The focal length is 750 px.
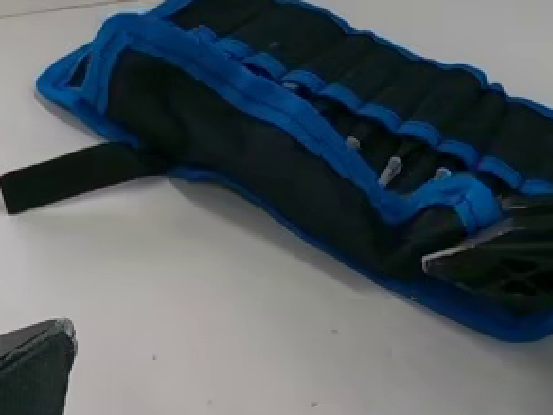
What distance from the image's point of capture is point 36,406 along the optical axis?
0.09 m

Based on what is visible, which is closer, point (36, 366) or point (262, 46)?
point (36, 366)

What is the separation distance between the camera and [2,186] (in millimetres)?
225

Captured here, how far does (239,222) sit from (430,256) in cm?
6.5

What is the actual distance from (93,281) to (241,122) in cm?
7.3

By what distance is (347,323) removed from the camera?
230mm

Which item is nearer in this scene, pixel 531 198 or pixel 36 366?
pixel 36 366

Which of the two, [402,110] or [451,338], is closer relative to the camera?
[451,338]

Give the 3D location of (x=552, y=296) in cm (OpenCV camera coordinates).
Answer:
(8.5, 2.8, 23.1)

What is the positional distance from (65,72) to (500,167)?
17.3cm

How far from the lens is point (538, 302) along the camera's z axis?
9.20 inches

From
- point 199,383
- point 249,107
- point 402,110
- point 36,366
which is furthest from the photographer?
point 402,110

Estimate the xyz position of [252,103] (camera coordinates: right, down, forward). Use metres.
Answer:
(-0.008, -0.034, 0.247)

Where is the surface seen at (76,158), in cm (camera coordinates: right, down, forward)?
(-6.5, -1.6, 24.3)

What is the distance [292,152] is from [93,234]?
0.225ft

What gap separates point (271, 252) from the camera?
0.25 metres

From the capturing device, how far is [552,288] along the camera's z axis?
230mm

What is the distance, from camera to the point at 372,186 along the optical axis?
243 mm

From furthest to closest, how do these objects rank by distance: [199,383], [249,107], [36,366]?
[249,107]
[199,383]
[36,366]

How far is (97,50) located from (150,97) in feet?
0.08

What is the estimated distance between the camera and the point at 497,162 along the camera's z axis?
0.30m

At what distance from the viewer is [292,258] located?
24.7cm

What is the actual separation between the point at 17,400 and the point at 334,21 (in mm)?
314
